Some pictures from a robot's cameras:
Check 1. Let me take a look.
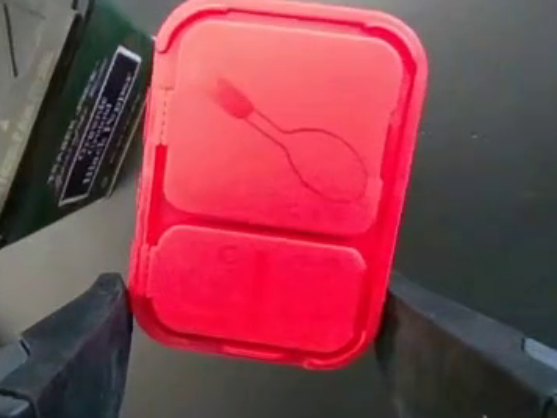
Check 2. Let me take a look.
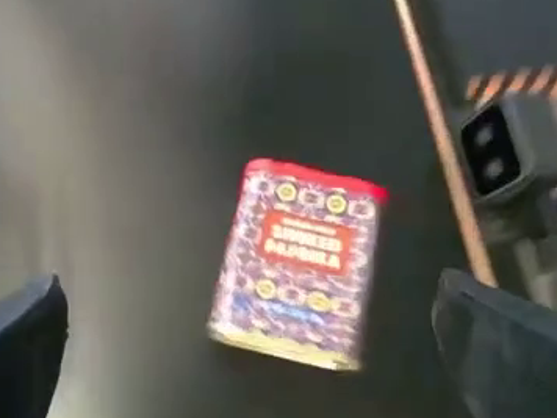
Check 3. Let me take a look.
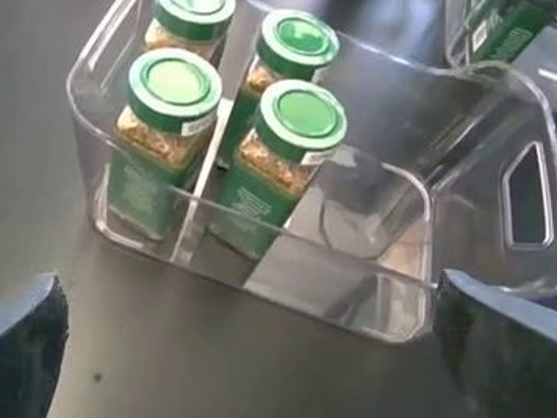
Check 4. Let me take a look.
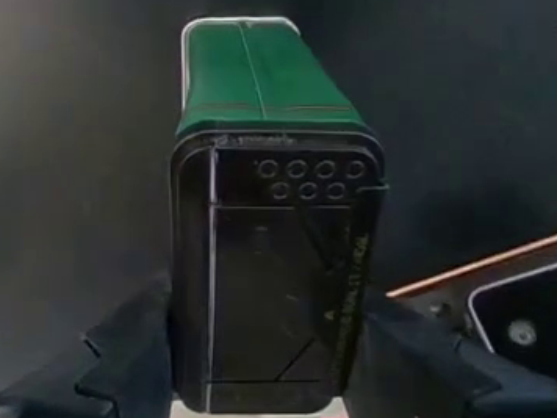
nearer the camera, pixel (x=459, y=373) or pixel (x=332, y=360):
Pixel (x=459, y=373).
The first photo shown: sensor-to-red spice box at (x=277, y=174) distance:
3.4 inches.
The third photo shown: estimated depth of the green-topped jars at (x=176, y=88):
9.1 inches.
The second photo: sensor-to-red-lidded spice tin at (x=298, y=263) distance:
8.5 inches.
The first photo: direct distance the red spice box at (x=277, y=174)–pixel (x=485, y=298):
5.0 inches.
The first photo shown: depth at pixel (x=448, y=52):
6.8 inches.
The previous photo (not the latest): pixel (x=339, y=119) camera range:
10.0 inches.
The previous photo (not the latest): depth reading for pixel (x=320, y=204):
14.6 inches.
